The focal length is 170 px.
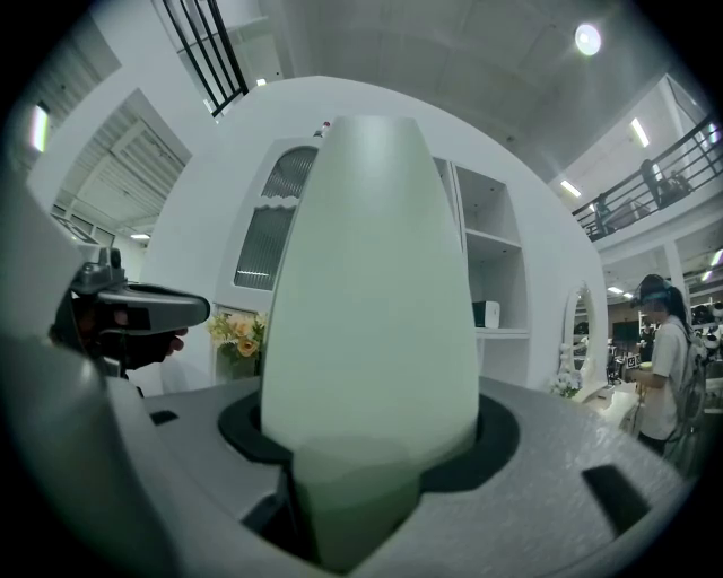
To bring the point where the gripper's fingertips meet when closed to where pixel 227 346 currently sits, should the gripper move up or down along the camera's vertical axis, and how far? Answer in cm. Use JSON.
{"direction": "down", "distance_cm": 10.0}

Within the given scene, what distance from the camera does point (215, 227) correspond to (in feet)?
2.31

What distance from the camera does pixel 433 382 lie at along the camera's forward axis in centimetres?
4.6

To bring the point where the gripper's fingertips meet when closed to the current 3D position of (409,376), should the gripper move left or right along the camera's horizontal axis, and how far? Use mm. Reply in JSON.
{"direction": "right", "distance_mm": 21}

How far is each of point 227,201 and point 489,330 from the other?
1.30 m

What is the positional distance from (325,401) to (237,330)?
14.75 inches

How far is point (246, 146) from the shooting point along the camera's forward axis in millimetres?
809

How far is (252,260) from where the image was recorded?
427 mm

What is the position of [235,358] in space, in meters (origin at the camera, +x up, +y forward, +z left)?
(-0.185, 0.351, 0.321)

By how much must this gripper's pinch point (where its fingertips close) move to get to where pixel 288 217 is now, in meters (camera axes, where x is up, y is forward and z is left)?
(0.252, 0.349, 0.210)

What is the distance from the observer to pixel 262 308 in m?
0.40

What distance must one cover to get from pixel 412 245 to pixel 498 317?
0.61 m

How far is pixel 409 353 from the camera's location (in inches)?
1.94

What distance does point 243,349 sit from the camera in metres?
0.31

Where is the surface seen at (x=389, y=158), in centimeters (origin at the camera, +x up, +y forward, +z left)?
(7.4, 8.5, -1.5)

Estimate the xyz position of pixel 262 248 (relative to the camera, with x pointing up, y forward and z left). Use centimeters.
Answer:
(10.2, 43.5, 28.3)

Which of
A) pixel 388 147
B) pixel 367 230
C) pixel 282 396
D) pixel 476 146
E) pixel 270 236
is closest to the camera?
pixel 282 396

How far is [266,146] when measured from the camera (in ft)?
2.62

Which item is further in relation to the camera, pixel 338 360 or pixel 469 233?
pixel 469 233

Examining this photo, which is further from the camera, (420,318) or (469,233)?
(469,233)

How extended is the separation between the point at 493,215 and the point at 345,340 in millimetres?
892

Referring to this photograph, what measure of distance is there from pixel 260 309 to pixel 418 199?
0.44 meters

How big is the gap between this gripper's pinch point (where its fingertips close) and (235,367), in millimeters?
559

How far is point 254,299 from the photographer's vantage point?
0.40 m

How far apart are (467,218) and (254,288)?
3.073 ft

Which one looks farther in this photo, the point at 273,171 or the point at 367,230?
the point at 273,171

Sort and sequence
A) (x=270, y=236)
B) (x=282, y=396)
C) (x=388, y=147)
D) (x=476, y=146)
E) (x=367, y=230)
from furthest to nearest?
(x=476, y=146) > (x=270, y=236) > (x=388, y=147) > (x=367, y=230) > (x=282, y=396)
